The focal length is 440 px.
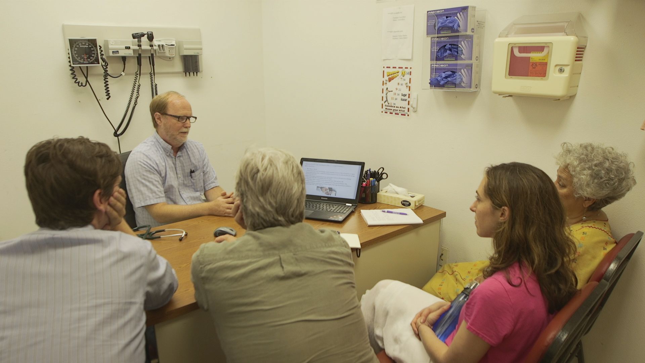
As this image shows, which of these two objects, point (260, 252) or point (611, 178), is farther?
point (611, 178)

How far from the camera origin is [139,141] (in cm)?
300

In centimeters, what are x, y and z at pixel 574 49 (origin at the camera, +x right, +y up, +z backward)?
(99, 52, -173)

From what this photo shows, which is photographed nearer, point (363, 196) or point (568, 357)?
point (568, 357)

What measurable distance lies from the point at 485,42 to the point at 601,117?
25.5 inches

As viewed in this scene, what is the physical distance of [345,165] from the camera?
97.0 inches

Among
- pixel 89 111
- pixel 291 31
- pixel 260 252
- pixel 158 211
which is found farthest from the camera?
pixel 291 31

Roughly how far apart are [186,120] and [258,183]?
133cm

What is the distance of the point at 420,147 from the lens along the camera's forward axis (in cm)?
257

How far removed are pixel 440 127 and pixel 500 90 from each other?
19.6 inches

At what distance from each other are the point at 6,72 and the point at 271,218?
2.10 m

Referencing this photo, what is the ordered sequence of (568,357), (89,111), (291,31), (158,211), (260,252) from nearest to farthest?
(260,252) → (568,357) → (158,211) → (89,111) → (291,31)

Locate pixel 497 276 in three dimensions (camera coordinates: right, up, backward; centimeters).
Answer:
(51, -28, -129)

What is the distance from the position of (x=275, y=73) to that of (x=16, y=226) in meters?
2.02

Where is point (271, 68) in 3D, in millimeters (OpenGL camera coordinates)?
(-405, 897, -3512)

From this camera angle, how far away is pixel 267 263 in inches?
47.9

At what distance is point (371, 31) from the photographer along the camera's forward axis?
2.71 m

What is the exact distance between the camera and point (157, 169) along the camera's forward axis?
237 cm

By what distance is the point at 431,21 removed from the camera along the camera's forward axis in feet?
7.43

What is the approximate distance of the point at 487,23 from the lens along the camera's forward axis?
216cm

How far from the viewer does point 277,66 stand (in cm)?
346

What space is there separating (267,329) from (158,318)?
1.36ft

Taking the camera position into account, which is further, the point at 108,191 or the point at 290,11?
the point at 290,11
